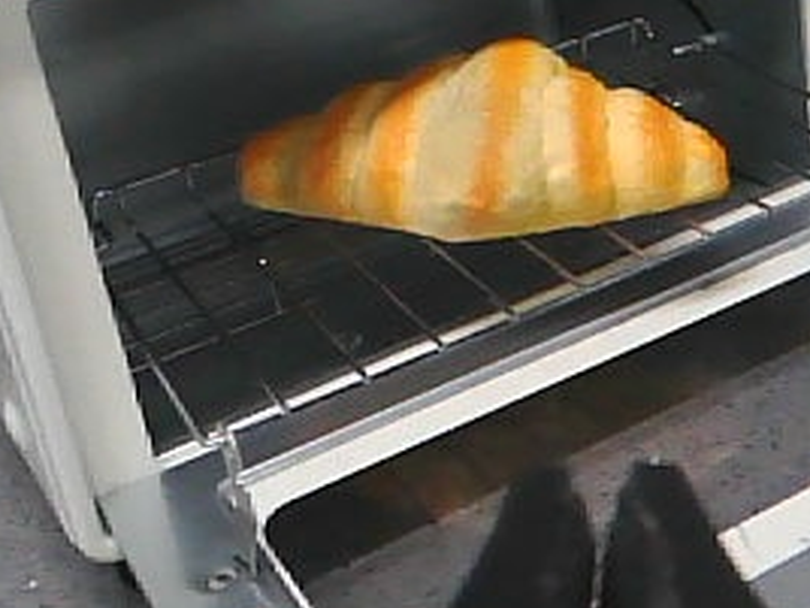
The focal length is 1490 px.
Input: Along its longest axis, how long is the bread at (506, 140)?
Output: I'd put the bread at (506, 140) at 5.5 in.
